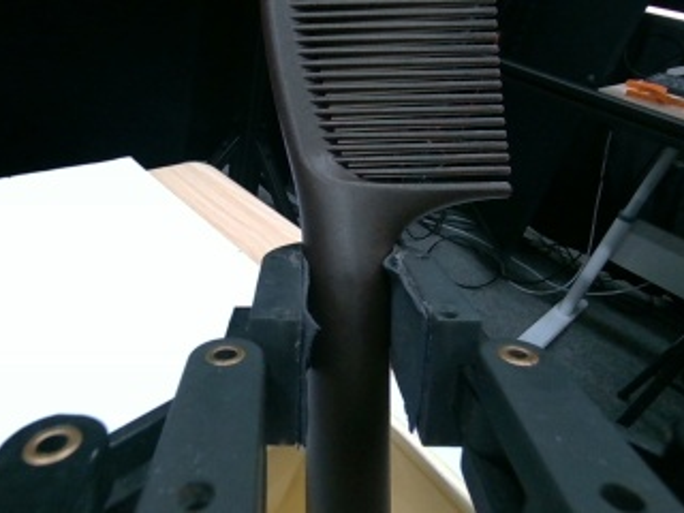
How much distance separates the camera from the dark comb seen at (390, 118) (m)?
About 0.096 meters
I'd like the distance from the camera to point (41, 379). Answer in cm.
About 25.4 centimeters
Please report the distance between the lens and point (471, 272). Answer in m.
About 1.671 meters
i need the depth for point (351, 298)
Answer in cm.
About 9.4 centimeters
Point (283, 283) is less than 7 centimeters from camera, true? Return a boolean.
False
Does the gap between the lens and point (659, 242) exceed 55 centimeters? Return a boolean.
True
